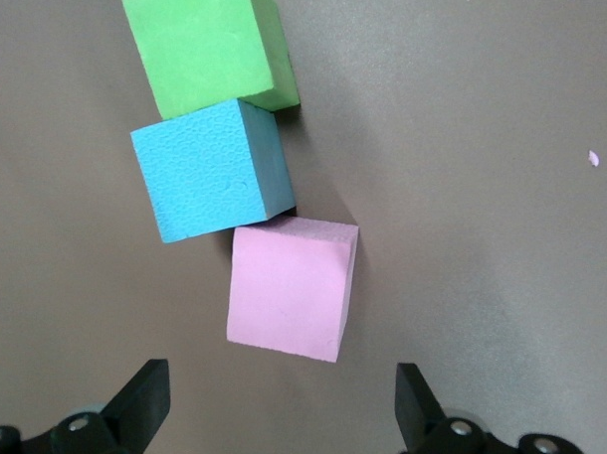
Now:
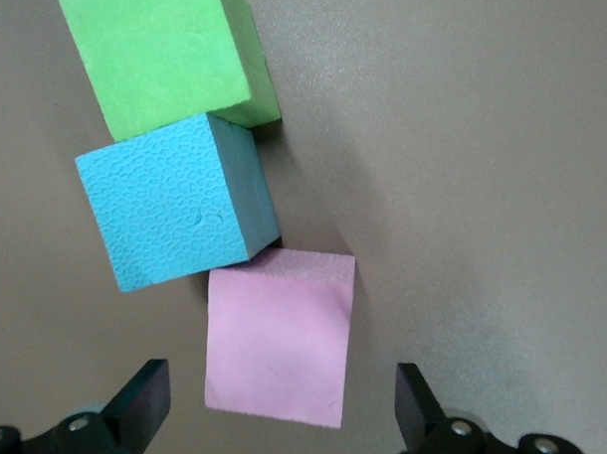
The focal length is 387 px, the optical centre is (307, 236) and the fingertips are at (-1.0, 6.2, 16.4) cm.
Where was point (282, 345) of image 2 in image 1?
[291, 291]
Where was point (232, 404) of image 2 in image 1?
[248, 338]
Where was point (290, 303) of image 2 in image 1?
[299, 257]
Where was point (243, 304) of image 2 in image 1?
[261, 256]
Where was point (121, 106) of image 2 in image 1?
[169, 91]
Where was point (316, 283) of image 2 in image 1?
[321, 242]
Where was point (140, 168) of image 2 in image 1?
[183, 142]
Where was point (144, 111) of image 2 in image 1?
[187, 96]
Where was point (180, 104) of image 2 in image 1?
[216, 91]
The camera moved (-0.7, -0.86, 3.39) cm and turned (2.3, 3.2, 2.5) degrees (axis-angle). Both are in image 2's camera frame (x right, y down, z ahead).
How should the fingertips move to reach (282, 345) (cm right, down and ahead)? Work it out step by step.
In image 1: (291, 291)
Lens distortion: small
With the camera's turn undone = (291, 291) rotated by (-2.3, -3.2, -2.5) degrees = (272, 308)
Shift in y = 308 - 345 = -37 px
Pixels from centre = 308 - 236 = 72 px
Depth = (focal length * move down - pixels from centre * move ahead) / shift = (387 * (-0.86) - 72 * 3.39) / (-37) = (-332.82 - 244.08) / (-37) = -576.9 / (-37) = 15.6 cm
Right of the camera = (x - centre x) * depth / focal length = (282 - 307) * 15.6 / 387 = -1.0 cm
Down from the camera = (y - centre y) * depth / focal length = (345 - 236) * 15.6 / 387 = 4.4 cm
Offset = (right, down, depth) - fingertips = (-1.0, 4.4, 15.6) - (-1.0, 6.2, 16.4) = (0.0, -1.8, -0.8) cm
Would closing now pinch that exact spot? no
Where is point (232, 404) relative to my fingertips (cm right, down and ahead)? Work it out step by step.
In image 1: (248, 338)
Lens distortion: small
With the camera's turn undone = (248, 338) rotated by (-2.3, -3.2, -2.5) degrees = (230, 359)
Shift in y = 359 - 404 = -45 px
Pixels from centre = 359 - 236 = 123 px
Depth = (focal length * move down - pixels from centre * move ahead) / shift = (387 * (-0.86) - 123 * 3.39) / (-45) = (-332.82 - 416.97) / (-45) = -749.79 / (-45) = 16.7 cm
Right of the camera = (x - centre x) * depth / focal length = (232 - 307) * 16.7 / 387 = -3.2 cm
Down from the camera = (y - centre y) * depth / focal length = (404 - 236) * 16.7 / 387 = 7.2 cm
Offset = (right, down, depth) - fingertips = (-3.2, 7.2, 16.7) - (-1.0, 6.2, 16.4) = (-2.2, 1.0, 0.3) cm
Would closing now pinch that exact spot? maybe
